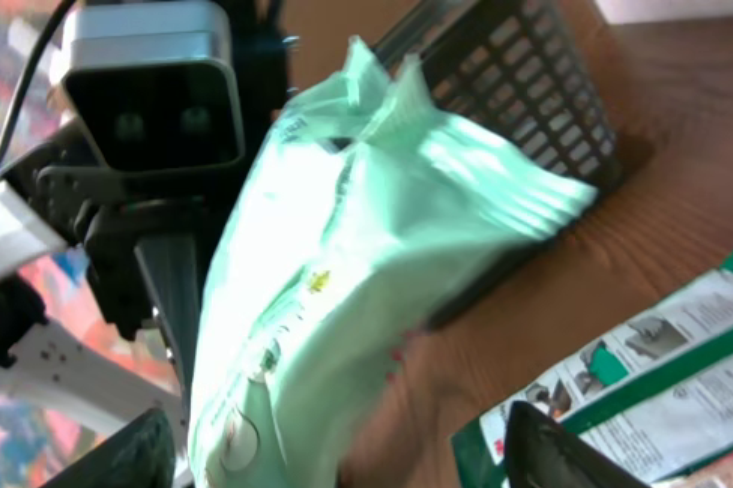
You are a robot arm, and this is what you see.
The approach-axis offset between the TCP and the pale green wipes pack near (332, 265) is 0.6 centimetres.
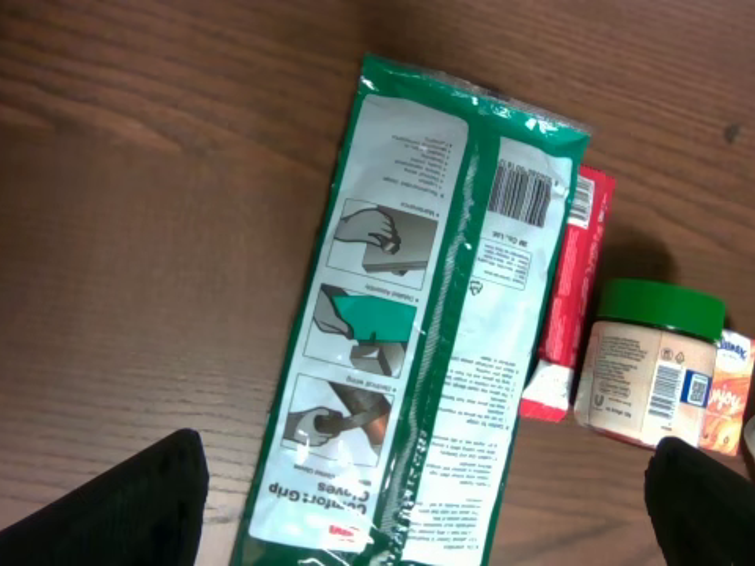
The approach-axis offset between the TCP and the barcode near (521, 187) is 21.4 centimetres.
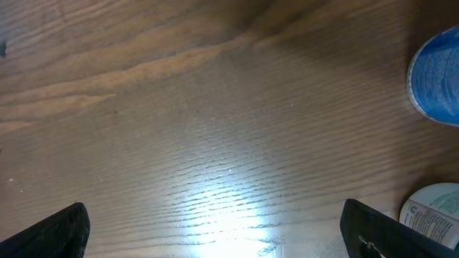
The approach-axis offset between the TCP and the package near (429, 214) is 6.4 centimetres.
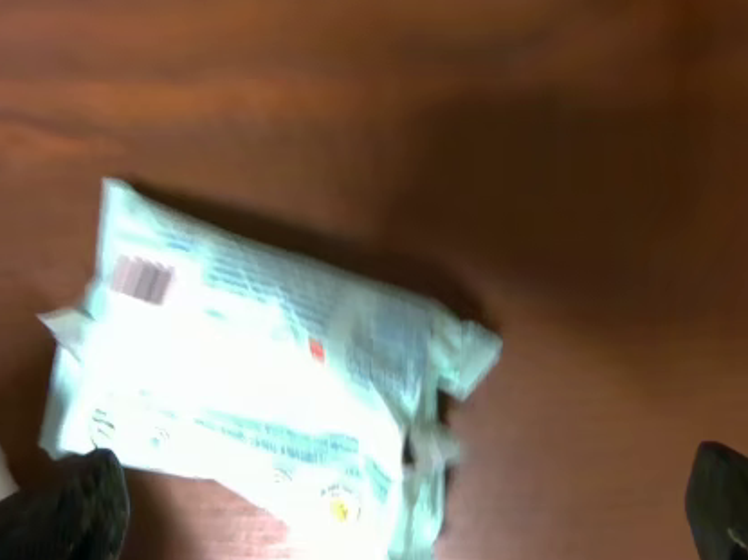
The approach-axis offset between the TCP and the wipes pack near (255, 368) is 6.7 centimetres.
